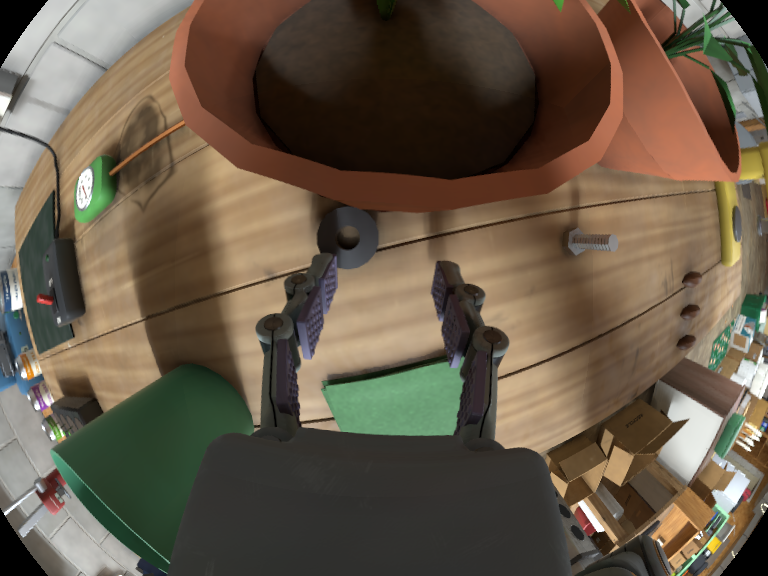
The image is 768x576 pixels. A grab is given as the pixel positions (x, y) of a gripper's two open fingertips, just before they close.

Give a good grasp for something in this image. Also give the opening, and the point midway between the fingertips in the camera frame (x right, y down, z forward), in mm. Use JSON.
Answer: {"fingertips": [[567, 213], [595, 271]], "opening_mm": 53, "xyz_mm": [148, -33, 158]}

